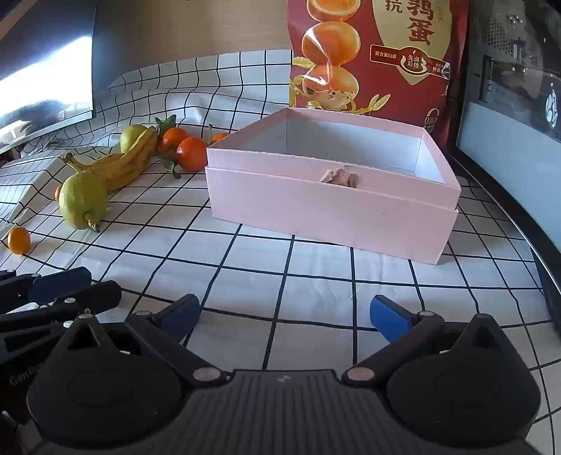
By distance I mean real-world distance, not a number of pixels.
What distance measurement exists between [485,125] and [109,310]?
17.90 inches

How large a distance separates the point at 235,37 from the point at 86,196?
0.39 meters

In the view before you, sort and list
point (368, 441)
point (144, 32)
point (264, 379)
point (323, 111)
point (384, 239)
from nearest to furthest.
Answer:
point (368, 441) < point (264, 379) < point (384, 239) < point (323, 111) < point (144, 32)

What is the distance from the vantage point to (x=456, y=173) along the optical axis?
1.099 ft

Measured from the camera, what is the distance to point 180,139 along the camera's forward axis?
1.134 ft

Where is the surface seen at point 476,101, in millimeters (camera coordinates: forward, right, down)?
(287, 302, -212)

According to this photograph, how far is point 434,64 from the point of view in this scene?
25.0 cm

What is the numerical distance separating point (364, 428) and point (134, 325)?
0.07m

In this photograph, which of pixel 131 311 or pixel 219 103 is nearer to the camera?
pixel 131 311

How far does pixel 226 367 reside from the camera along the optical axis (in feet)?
0.40

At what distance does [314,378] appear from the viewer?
0.06 meters

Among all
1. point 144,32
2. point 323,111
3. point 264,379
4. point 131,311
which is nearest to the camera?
point 264,379

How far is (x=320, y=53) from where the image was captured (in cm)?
29.6

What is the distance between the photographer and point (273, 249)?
0.660 feet

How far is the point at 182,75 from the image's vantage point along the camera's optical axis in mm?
429

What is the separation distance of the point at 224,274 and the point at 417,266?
145 millimetres

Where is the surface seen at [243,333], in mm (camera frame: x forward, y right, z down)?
(141, -23, 56)

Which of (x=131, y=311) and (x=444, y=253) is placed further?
(x=444, y=253)

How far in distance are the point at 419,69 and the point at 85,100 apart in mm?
558

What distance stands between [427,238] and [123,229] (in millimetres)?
267

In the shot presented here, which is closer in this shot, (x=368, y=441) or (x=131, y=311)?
(x=368, y=441)

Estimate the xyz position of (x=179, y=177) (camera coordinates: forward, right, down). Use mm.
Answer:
(304, -131, -73)

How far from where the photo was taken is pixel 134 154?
0.30 m
